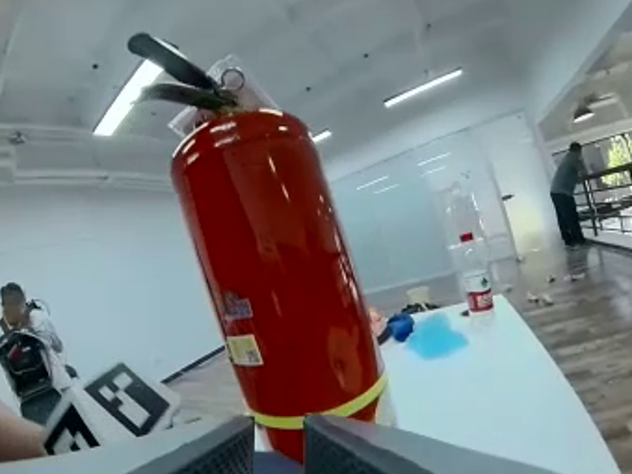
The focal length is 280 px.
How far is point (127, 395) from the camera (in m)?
0.17
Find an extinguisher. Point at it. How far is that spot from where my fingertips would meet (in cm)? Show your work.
Where the fingertips would meet: at (262, 409), depth ~ 10.7 cm
Extinguisher: at (253, 192), depth ~ 18.1 cm
Ahead = object depth - fingertip depth = 18.1 - 10.7 = 7.4 cm
Right of the fingertips ~ -1.1 cm
Down from the fingertips ~ -11.0 cm
Straight-line distance = sqrt(ahead**2 + right**2 + down**2) = sqrt(7.4**2 + (-1.1)**2 + (-11.0)**2) = 13.3 cm
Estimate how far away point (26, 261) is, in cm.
244.7
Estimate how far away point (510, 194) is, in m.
3.53
